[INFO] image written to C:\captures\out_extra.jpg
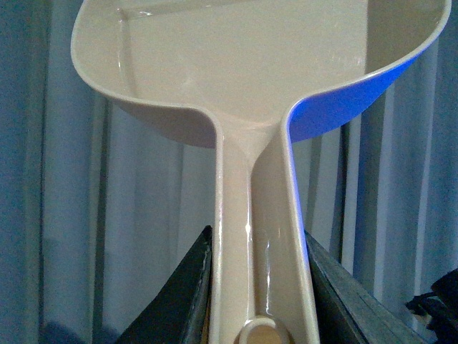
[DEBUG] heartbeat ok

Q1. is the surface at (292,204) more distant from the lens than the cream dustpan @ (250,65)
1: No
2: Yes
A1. 1

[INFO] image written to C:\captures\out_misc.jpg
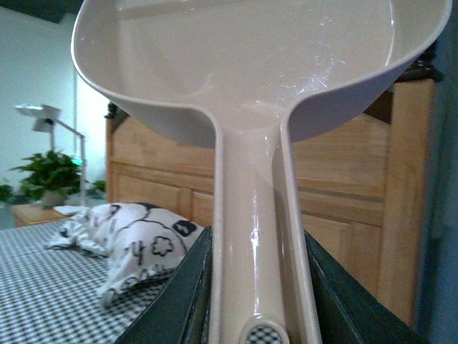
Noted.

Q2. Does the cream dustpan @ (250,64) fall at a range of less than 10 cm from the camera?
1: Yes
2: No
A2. 2

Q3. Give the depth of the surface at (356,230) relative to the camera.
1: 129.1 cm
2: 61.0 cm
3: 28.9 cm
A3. 2

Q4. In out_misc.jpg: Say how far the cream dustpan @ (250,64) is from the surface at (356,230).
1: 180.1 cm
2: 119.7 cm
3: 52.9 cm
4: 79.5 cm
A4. 3

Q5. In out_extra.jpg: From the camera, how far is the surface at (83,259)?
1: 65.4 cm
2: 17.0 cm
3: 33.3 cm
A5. 1

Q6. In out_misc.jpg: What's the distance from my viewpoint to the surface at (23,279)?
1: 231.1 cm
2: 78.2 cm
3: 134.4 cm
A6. 2

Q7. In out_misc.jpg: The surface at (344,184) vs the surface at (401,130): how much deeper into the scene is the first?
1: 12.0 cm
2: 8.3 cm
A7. 2

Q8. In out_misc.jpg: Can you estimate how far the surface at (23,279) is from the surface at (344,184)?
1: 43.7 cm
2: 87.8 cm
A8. 2

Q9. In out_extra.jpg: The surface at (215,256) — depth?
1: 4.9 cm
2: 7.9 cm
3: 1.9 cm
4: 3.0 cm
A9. 2

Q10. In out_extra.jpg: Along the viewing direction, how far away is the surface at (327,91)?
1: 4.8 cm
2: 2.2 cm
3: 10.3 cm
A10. 3

